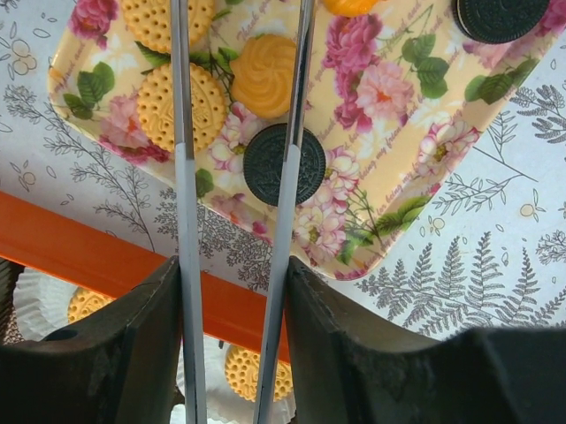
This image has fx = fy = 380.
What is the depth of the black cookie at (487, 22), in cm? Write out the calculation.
Physical span ≈ 4.0 cm
Endpoints: (456, 22), (539, 22)
Span in pixels = 539 - 456 = 83 px
Distance from the camera = focal length × physical span / span in pixels = 380 × 4.0 / 83 = 18.3 cm
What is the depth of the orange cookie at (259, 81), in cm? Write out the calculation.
Physical span ≈ 4.0 cm
Endpoints: (256, 114), (265, 35)
Span in pixels = √((265 - 256)² + (114 - 35)²) = 80 px
Distance from the camera = focal length × physical span / span in pixels = 380 × 4.0 / 80 = 19.0 cm
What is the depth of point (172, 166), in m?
0.219
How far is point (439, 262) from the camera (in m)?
0.248
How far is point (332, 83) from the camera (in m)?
0.209
